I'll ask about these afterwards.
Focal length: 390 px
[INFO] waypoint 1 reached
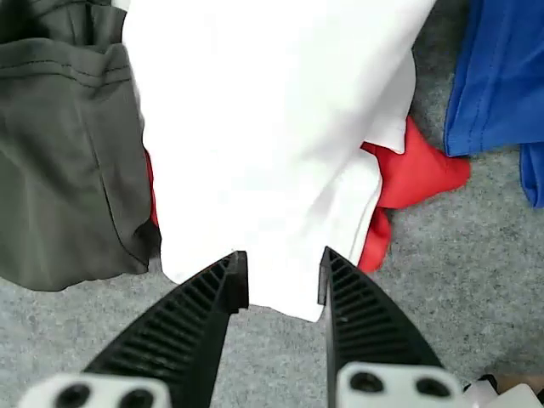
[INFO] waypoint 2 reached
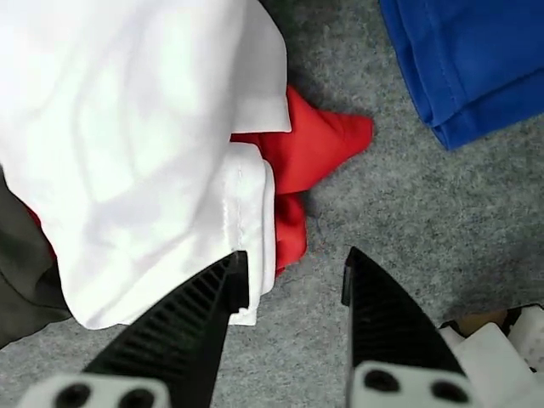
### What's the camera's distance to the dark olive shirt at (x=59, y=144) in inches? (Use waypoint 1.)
approx. 8.4 inches

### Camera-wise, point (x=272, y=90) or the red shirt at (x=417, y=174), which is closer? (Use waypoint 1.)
point (x=272, y=90)

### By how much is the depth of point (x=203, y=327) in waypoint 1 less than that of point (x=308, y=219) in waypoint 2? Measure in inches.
5.3 inches

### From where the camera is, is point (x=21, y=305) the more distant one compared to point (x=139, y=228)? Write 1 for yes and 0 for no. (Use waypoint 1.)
1

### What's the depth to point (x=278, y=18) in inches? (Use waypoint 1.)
approx. 6.2 inches

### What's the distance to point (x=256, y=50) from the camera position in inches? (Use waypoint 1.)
approx. 6.4 inches

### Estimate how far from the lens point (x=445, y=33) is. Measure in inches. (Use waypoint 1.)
approx. 8.1 inches

